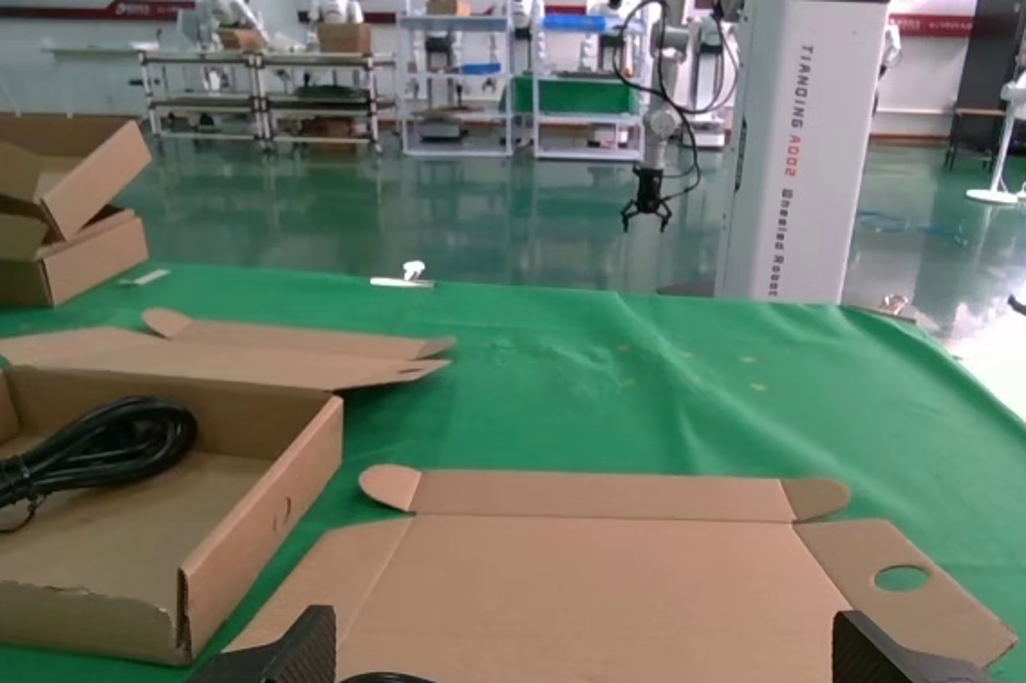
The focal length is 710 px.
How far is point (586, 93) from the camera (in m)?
4.806
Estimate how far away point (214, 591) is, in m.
0.319
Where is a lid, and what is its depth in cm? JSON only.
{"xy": [613, 595], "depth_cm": 33.5}
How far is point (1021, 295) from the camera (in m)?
2.811
